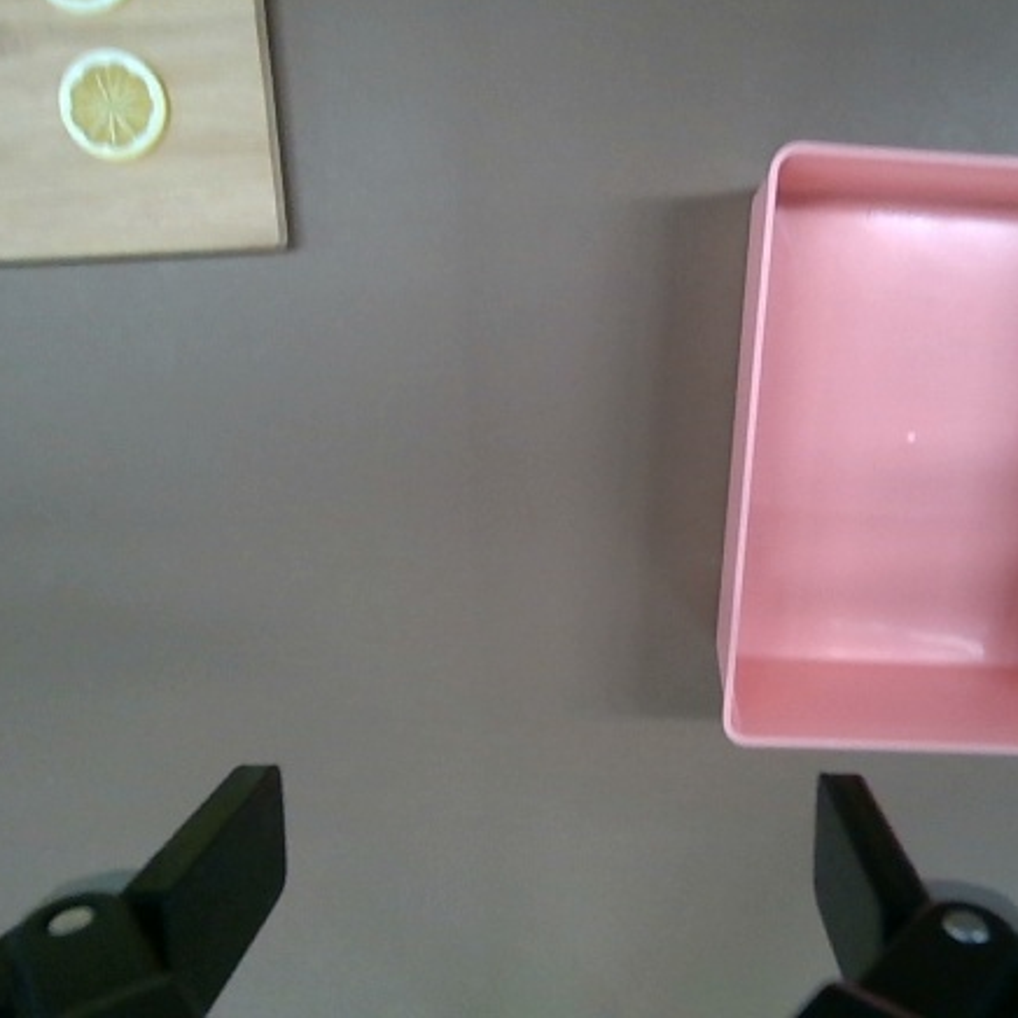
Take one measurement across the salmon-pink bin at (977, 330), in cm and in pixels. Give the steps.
Physical size: about 32.2 cm
Edge pixels: (951, 749), (998, 156)
Size in pixels = sqrt((998 - 951)^2 + (749 - 156)^2) = 595 px
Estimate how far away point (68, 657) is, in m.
0.586
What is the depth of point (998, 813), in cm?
62.6
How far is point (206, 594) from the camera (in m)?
0.581
